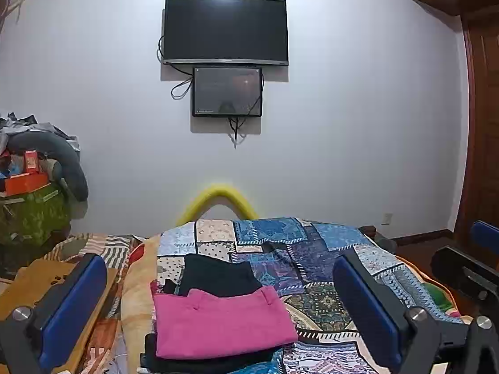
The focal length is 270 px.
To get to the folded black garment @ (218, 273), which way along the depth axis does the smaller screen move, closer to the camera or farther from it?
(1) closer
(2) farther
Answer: 1
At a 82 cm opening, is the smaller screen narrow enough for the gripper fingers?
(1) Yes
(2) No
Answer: 1
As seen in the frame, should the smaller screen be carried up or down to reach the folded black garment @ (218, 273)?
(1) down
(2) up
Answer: 1
